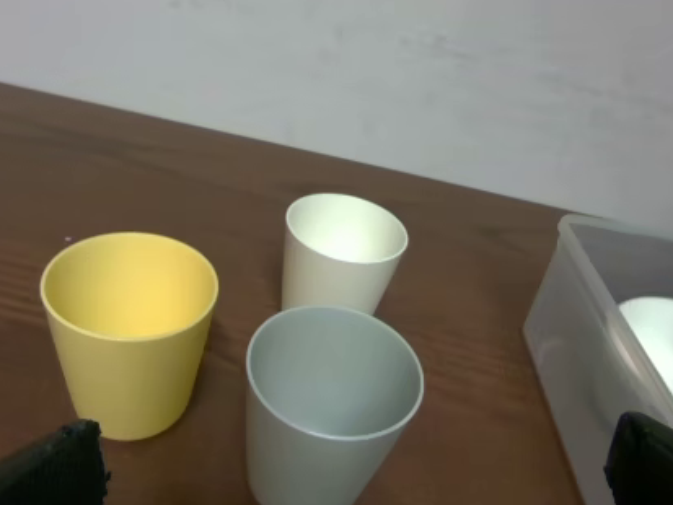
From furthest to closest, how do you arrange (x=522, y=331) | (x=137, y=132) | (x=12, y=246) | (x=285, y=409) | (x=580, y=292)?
(x=137, y=132)
(x=522, y=331)
(x=12, y=246)
(x=580, y=292)
(x=285, y=409)

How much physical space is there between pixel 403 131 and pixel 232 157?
0.609ft

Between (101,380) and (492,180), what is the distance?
0.486 meters

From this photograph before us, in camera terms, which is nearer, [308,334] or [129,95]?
[308,334]

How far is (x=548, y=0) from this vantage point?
498mm

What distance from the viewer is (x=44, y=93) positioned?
22.75 inches

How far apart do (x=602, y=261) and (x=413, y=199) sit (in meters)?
0.224

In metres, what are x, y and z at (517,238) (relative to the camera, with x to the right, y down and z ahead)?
(0.185, -0.014, 0.536)

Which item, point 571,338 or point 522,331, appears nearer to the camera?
point 571,338

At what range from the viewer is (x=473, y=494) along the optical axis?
0.282 m

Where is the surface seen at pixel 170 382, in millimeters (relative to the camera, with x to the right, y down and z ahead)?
(-77, 60, 246)

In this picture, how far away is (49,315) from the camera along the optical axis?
21.8 centimetres

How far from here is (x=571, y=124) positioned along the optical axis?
22.07 inches

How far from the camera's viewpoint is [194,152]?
539 millimetres

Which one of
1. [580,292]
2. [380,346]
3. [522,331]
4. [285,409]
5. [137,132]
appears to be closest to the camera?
[380,346]

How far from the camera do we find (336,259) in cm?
28.8

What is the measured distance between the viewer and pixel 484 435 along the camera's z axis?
1.043ft

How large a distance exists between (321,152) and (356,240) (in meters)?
0.270

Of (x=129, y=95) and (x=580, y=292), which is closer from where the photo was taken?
(x=580, y=292)

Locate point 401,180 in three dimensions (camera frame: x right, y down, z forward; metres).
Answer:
(0.073, -0.081, 0.590)

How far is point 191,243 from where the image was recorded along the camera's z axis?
0.415m

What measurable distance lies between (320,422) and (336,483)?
7.0 cm

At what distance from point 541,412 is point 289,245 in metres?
0.199
